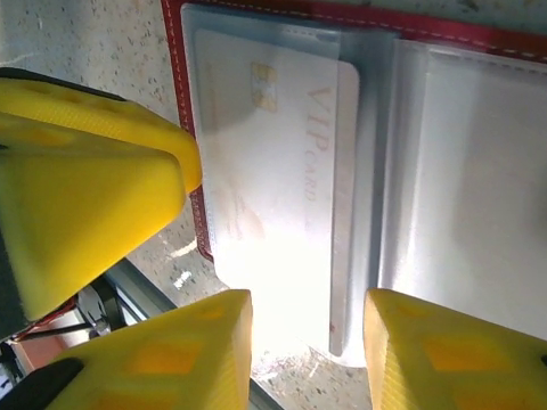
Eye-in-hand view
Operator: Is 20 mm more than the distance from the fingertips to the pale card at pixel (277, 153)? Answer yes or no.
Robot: no
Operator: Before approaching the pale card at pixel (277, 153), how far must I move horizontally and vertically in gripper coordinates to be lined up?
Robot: left by 8 mm, then up by 21 mm
